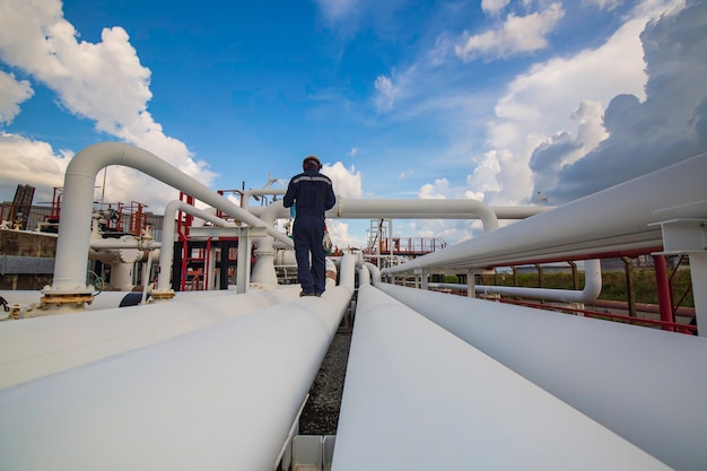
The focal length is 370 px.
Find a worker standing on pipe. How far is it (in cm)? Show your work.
Pixel: (310, 223)
Edges: (310, 156), (311, 295)
Apparent size = sqrt((311 - 310)^2 + (295 - 156)^2) = 139 px
Actual size: about 175.0 cm
Distance = focal length * actual size / apparent size = 370 * 175.0 / 139 = 465.8 cm
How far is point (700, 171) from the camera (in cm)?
156.0
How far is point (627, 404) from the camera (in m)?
1.617
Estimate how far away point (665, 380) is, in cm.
157.6
